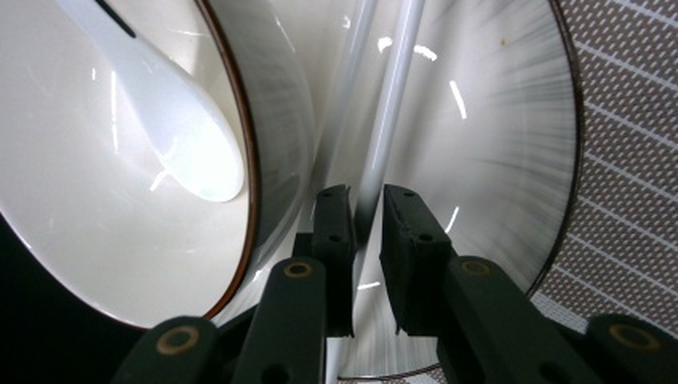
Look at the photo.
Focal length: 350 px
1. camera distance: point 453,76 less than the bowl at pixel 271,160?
No
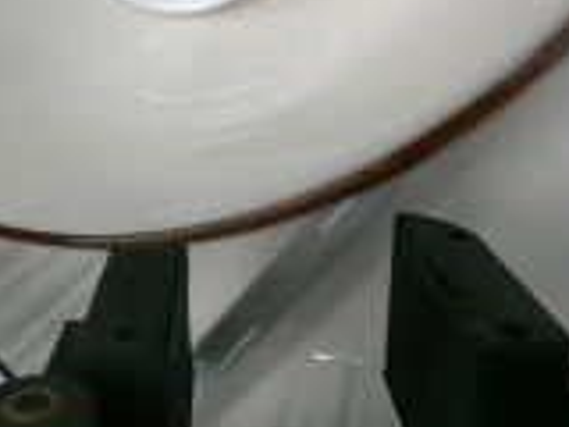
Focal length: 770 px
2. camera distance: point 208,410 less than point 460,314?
No
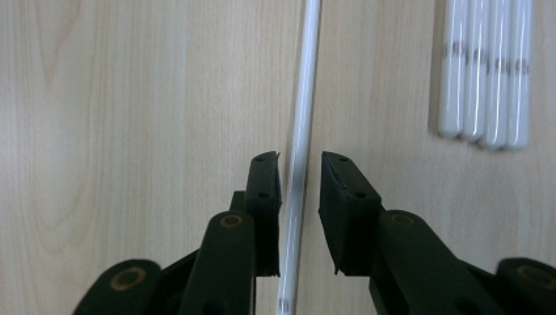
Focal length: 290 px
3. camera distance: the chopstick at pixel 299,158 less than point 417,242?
No
